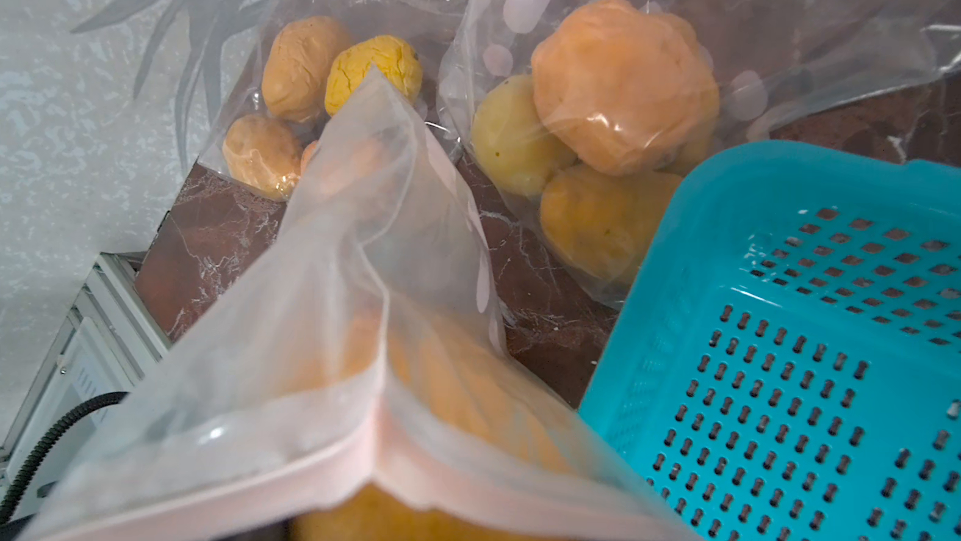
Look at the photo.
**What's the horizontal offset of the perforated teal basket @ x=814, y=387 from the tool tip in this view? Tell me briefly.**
It's 20.1cm right.

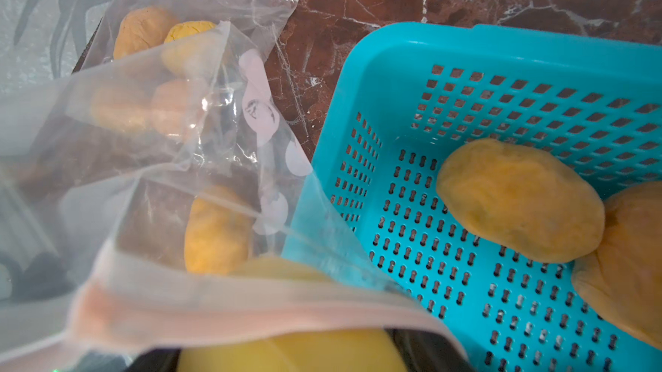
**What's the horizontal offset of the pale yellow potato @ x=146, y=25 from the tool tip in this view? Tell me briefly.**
It's 17.8cm left.

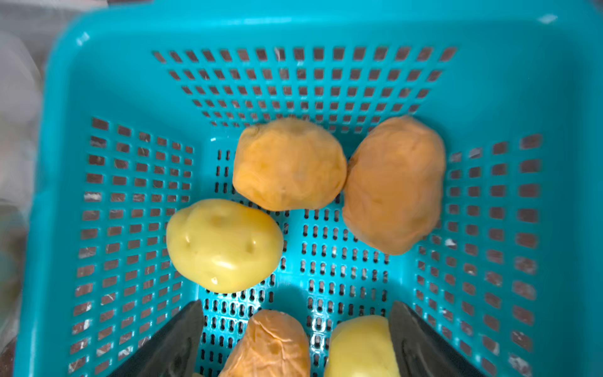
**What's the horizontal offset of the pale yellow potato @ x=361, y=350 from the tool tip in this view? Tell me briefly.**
It's 4.5cm right.

